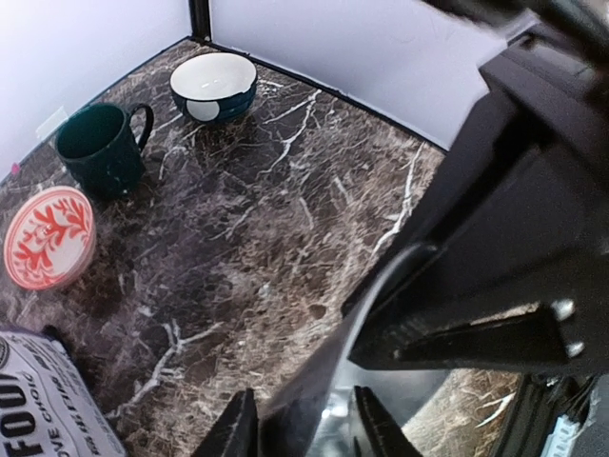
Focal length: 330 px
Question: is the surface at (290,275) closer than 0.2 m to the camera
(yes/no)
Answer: no

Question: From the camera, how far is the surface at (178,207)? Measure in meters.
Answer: 0.349 m

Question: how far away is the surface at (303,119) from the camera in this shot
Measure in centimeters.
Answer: 43.3 cm

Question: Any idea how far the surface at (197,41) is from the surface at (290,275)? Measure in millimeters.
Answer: 509 mm

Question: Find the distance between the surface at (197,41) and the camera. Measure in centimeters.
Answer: 54.9 cm

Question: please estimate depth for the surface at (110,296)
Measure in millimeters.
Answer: 293 mm

